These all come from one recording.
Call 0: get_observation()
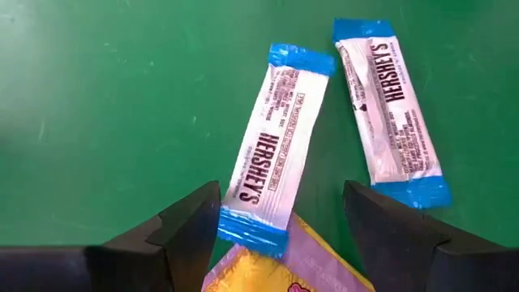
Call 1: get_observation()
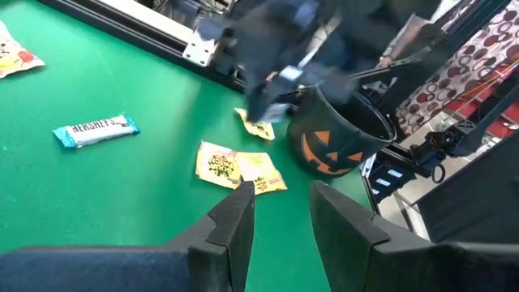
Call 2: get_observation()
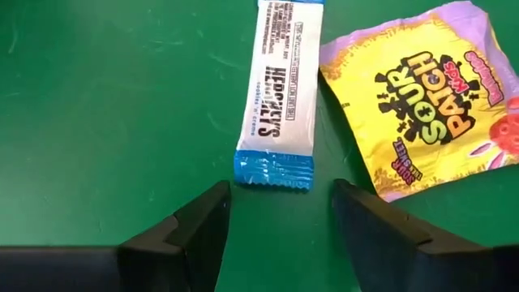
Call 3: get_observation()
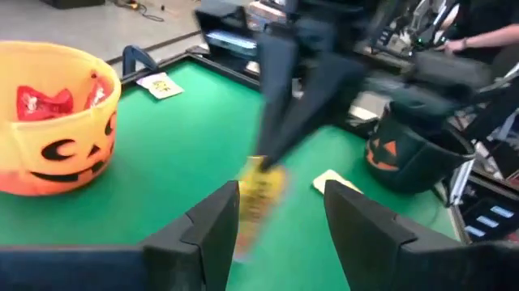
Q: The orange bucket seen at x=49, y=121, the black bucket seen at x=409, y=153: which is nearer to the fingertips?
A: the orange bucket
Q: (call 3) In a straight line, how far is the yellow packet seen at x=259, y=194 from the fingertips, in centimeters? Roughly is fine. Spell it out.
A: five centimetres
